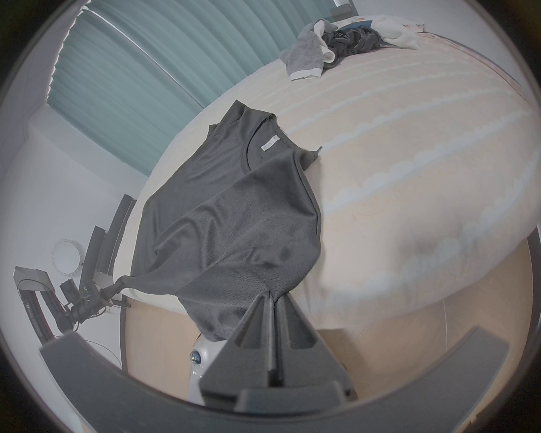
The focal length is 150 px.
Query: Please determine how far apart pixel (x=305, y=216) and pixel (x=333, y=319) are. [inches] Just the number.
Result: 3.5
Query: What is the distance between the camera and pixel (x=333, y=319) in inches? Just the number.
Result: 3.8
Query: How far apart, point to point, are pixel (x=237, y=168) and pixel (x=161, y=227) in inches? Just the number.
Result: 9.6
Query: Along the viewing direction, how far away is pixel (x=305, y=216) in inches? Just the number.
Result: 5.0
